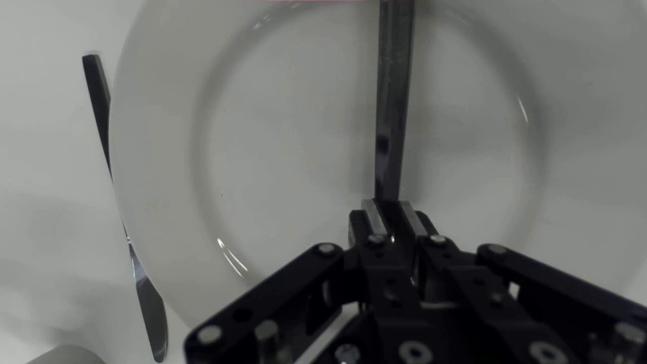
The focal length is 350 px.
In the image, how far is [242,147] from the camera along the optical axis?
191 mm

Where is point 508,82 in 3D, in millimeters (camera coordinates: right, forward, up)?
(87, 158, 45)

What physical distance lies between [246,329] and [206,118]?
13.5cm

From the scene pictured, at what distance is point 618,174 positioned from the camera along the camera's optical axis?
0.15 meters

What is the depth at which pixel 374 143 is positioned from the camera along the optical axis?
0.581 feet

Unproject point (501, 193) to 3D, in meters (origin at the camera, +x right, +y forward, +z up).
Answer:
(0.090, 0.169, -0.006)

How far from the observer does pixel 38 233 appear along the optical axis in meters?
0.24

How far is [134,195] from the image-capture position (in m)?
0.19

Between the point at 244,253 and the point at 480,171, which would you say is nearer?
the point at 480,171

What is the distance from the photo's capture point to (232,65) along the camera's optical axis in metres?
0.18

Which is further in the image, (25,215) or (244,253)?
(25,215)

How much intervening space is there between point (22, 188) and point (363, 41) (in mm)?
241

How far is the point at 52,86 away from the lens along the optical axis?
8.39 inches

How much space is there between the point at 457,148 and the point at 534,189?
0.129 feet

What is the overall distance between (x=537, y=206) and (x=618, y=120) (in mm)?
47

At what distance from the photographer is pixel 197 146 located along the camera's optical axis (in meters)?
0.19

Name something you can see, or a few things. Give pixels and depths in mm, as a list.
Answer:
- handle (393,101): 160 mm
- plate (293,127): 184 mm

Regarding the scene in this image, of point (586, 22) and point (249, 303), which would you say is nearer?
point (249, 303)
